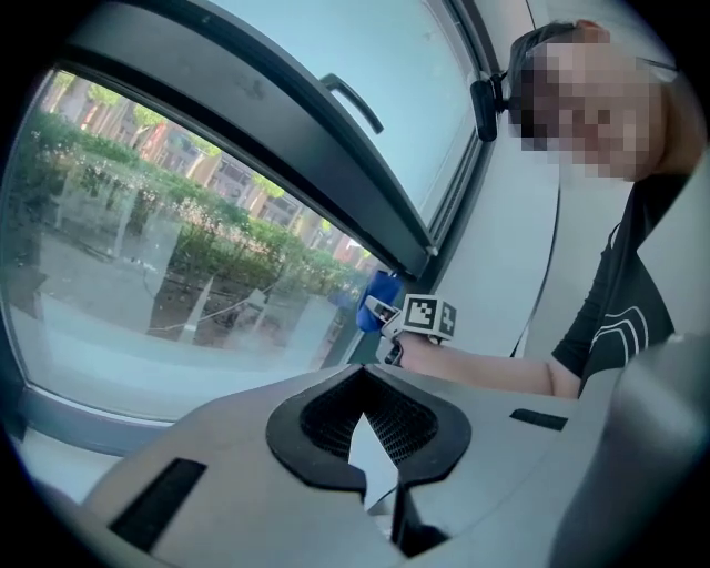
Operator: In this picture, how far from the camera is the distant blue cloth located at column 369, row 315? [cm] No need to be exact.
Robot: about 38 centimetres
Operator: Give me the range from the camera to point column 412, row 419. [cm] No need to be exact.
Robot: about 6 centimetres
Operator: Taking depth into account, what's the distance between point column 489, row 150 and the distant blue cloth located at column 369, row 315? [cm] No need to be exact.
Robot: about 73 centimetres
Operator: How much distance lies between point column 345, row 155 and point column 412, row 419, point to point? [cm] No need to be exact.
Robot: about 27 centimetres
